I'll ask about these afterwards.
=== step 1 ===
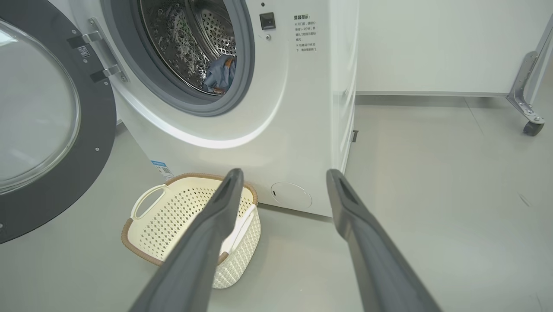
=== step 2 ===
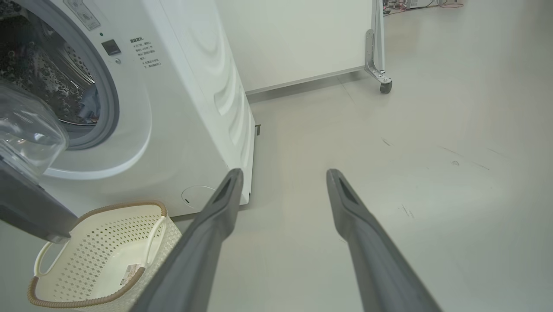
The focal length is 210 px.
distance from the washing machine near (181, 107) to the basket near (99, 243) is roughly fifty centimetres
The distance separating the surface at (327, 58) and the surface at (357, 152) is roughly fifty-eight centimetres.
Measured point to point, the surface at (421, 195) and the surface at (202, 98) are fifty-five centimetres apart.
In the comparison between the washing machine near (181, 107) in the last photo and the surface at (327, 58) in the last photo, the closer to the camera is the washing machine near (181, 107) in the last photo.
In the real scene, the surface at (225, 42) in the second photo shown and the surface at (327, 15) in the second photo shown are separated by forty-eight centimetres, point to point.
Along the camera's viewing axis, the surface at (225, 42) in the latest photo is seventy-two centimetres out.
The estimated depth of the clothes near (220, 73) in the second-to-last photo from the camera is fifty-three centimetres.
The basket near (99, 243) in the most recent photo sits sixty centimetres from the camera.
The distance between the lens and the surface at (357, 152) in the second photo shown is sixty-eight centimetres.
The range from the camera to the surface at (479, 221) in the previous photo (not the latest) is forty-eight centimetres.
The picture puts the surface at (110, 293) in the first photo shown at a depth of fifty-three centimetres.
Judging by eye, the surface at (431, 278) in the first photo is forty-two centimetres from the camera.
